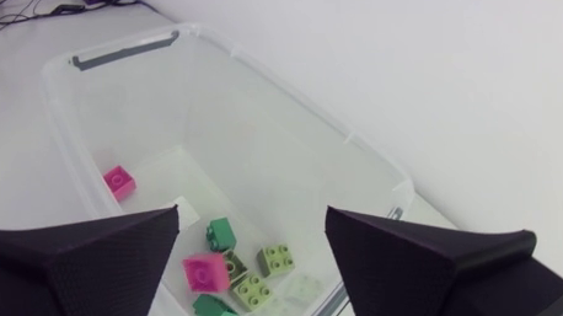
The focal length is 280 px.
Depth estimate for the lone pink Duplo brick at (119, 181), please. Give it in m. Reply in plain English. From the lens, the lone pink Duplo brick at (119, 181) is about 0.289 metres away.
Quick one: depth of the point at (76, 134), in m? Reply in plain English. From the viewpoint of this photo, the point at (76, 134) is 0.139 metres away.
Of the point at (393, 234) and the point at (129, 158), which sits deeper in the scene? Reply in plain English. Given the point at (393, 234) and the point at (129, 158), the farther one from the lens is the point at (129, 158).
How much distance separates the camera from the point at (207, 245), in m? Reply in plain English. The point at (207, 245) lies at roughly 0.299 metres from the camera.
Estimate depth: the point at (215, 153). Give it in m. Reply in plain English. Along the camera's viewing axis, the point at (215, 153) is 0.338 metres out.
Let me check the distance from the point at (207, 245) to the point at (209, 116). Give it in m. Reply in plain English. The distance from the point at (207, 245) to the point at (209, 116) is 0.151 metres.
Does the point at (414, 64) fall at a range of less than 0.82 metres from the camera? yes
